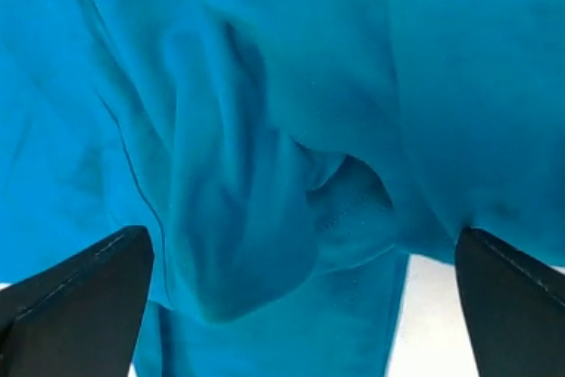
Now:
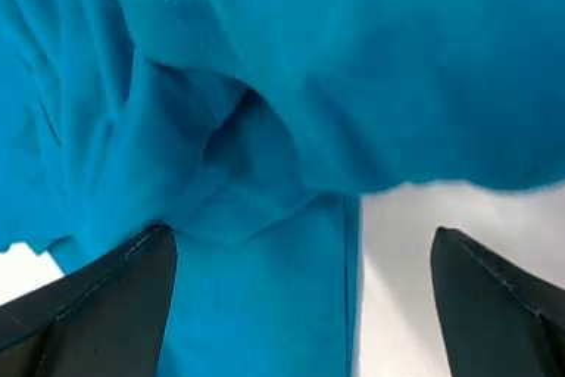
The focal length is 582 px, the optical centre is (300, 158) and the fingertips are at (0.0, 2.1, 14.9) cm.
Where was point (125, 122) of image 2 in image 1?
[247, 190]
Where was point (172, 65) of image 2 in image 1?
[314, 147]
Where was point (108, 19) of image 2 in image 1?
[237, 93]
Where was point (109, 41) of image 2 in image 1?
[238, 115]
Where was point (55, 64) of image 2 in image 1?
[155, 120]
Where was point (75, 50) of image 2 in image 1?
[192, 115]
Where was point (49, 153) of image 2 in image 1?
[123, 201]
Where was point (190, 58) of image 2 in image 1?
[337, 144]
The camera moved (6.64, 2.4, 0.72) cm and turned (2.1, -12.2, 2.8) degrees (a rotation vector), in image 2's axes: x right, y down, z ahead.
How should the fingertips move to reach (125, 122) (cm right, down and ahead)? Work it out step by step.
Same point in image 1: (247, 190)
Lens distortion: small
Without the rotation = (247, 190) rotated by (-2.1, 12.2, -2.8) degrees = (374, 211)
Parallax in x = 374 - 125 = 249 px
Pixels from centre = 374 - 300 = 74 px
Depth = (focal length * move right - pixels from centre * move ahead) / parallax = (582 * 6.64 - 74 * 0.72) / 249 = (3864.48 - 53.28) / 249 = 3811.2 / 249 = 15.3 cm
Right of the camera = (x - centre x) * depth / focal length = (125 - 300) * 15.3 / 582 = -4.6 cm
Down from the camera = (y - centre y) * depth / focal length = (122 - 158) * 15.3 / 582 = -0.9 cm
Offset = (right, down, depth) - fingertips = (-4.6, -0.9, 15.3) - (0.0, 2.1, 14.9) = (-4.6, -3.0, 0.4) cm
Between the fingers? no
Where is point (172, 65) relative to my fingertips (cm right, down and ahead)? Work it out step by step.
Same point in image 1: (314, 147)
Lens distortion: small
Without the rotation = (314, 147) rotated by (-2.1, 12.2, -2.8) degrees = (440, 165)
Parallax in x = 440 - 172 = 268 px
Pixels from centre = 440 - 300 = 140 px
Depth = (focal length * move right - pixels from centre * move ahead) / parallax = (582 * 6.64 - 140 * 0.72) / 268 = (3864.48 - 100.8) / 268 = 3763.68 / 268 = 14.0 cm
Right of the camera = (x - centre x) * depth / focal length = (172 - 300) * 14.0 / 582 = -3.1 cm
Down from the camera = (y - centre y) * depth / focal length = (65 - 158) * 14.0 / 582 = -2.2 cm
Offset = (right, down, depth) - fingertips = (-3.1, -2.2, 14.0) - (0.0, 2.1, 14.9) = (-3.1, -4.3, -0.9) cm
Between the fingers? no
